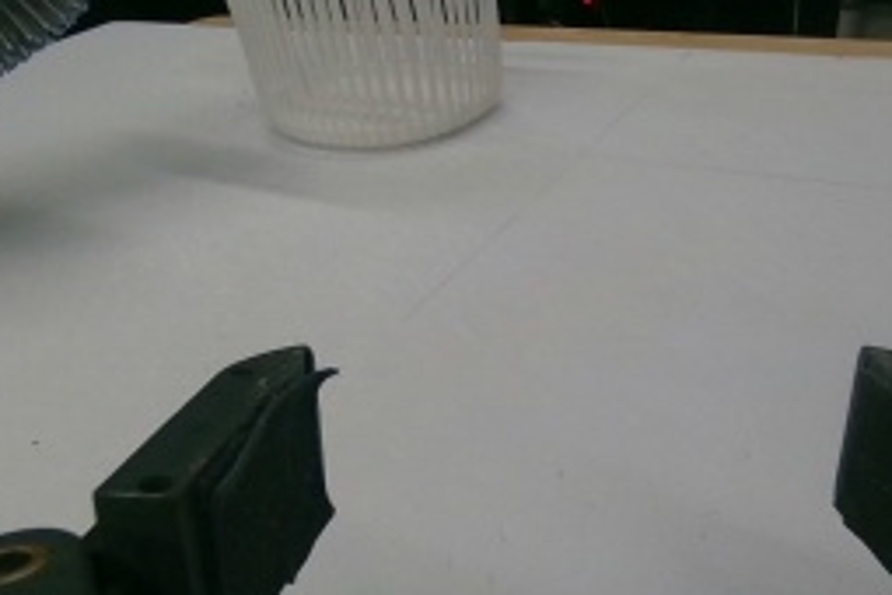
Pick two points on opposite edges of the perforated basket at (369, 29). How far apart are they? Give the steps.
Physical size ≈ 11.7 cm
Edges: (246, 50), (498, 50)
Apparent size = 498 - 246 = 252 px
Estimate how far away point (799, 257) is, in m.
0.250
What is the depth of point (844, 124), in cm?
33.0
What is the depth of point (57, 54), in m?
0.578
